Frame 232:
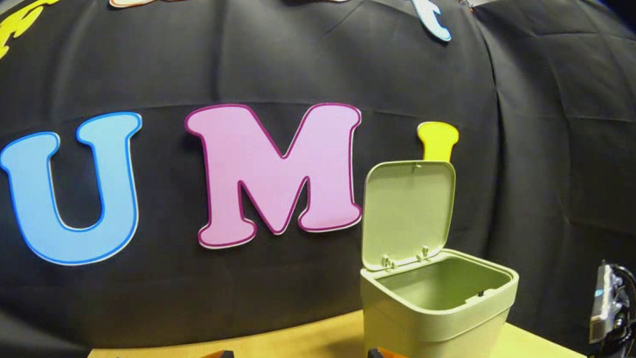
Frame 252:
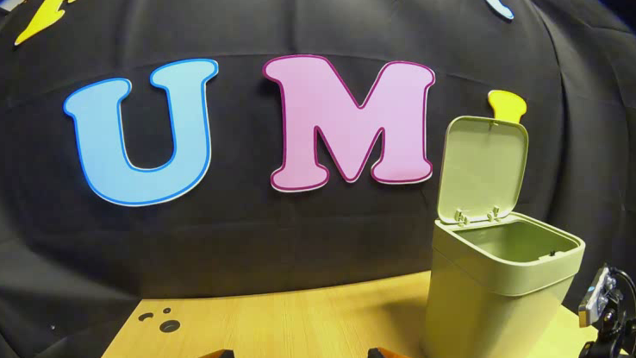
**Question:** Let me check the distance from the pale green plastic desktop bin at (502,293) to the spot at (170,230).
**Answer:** About 58.3 centimeters.

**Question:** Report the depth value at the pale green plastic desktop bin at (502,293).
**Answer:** About 24.6 centimeters.

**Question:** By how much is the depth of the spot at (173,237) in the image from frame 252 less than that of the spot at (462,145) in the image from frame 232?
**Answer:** 21.1 centimeters.

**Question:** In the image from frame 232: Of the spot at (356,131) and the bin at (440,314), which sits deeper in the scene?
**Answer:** The spot at (356,131).

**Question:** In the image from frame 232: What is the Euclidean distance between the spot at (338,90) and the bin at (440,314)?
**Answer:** About 49.6 centimeters.

